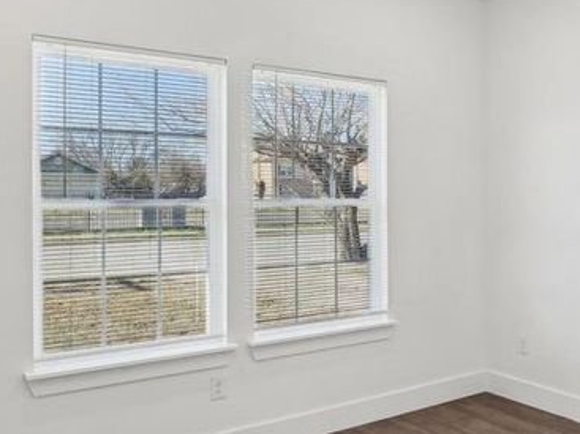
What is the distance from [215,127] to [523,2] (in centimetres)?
221

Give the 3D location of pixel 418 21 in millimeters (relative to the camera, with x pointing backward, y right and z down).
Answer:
(-4407, 843, -1289)

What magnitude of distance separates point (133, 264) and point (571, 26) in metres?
2.88

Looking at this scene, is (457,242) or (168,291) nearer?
(168,291)

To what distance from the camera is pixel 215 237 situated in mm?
3831

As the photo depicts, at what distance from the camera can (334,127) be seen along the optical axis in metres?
4.21

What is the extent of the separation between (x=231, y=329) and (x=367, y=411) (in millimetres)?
1042

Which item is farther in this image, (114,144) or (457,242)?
(457,242)

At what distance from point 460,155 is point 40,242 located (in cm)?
261

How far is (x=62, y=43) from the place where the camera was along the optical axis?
11.3ft

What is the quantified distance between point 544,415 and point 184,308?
7.48 feet

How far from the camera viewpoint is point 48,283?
11.4ft

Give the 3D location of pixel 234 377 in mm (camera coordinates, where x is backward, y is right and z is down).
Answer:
(-3838, -266, 858)

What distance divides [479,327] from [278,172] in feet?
6.10

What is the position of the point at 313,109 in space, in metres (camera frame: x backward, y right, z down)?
(-4.14, 0.16, -0.64)

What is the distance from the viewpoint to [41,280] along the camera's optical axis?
3.45m

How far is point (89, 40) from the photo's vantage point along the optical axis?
11.4ft

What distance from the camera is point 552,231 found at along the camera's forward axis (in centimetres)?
418

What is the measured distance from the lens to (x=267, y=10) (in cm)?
390

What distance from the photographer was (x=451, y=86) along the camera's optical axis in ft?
14.9
